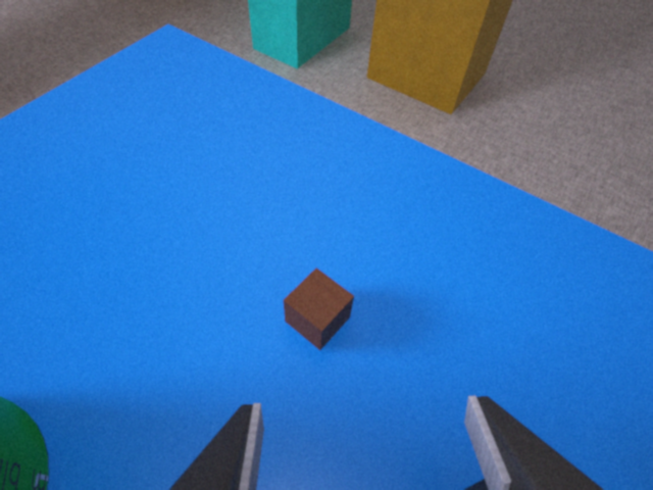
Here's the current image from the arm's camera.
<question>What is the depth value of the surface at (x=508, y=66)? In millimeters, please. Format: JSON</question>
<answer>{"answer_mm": 1682}</answer>
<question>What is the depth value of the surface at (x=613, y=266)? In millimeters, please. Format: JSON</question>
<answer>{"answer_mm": 210}</answer>
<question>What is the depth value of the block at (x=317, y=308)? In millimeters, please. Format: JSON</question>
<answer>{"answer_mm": 169}</answer>
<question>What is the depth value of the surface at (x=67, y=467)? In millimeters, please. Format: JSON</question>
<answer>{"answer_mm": 153}</answer>
